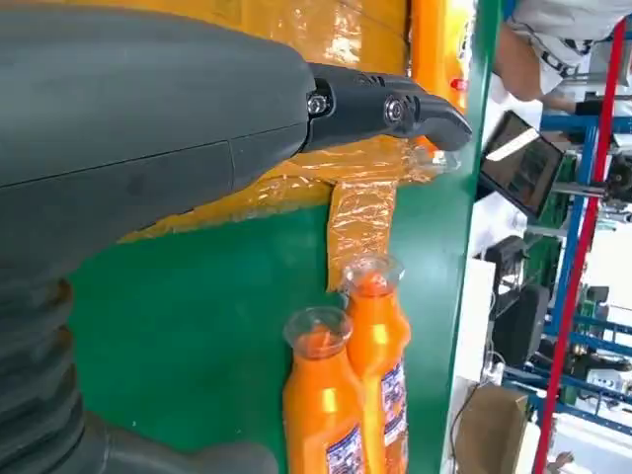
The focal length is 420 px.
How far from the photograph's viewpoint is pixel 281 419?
41.3 cm

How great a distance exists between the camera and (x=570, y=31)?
72.4cm

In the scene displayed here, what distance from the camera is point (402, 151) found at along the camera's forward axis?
51.0 centimetres

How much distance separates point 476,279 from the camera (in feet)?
2.654

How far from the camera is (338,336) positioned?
0.362m

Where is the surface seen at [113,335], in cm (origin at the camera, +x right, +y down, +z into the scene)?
(-12.2, 6.0, 26.8)

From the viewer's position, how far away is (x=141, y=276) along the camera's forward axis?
0.909ft

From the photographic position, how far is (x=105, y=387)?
0.269 metres

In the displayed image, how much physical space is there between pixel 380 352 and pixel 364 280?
72 millimetres

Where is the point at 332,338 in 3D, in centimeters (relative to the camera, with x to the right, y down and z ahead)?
(1.5, 8.6, 36.0)

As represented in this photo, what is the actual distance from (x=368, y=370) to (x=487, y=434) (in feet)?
2.155

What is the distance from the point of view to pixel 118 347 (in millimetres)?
273

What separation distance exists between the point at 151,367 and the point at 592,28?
0.870m

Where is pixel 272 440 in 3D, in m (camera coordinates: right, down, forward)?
(-0.041, 0.194, 0.405)

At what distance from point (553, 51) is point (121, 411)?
0.877m

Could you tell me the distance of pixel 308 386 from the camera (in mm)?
362
